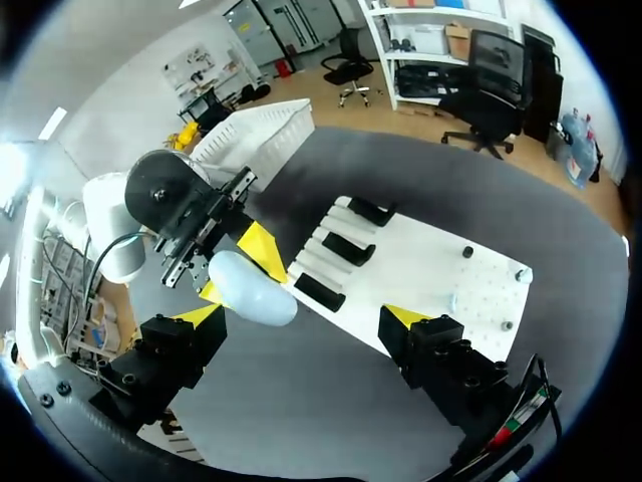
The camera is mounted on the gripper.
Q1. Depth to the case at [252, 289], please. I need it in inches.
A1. 4.0

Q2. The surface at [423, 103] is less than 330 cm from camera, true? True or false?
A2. true

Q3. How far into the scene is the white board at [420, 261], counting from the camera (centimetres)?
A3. 21.8

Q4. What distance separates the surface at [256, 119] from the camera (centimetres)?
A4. 56.2

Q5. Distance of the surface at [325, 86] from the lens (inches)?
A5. 97.6

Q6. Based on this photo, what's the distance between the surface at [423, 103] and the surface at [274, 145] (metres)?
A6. 1.883

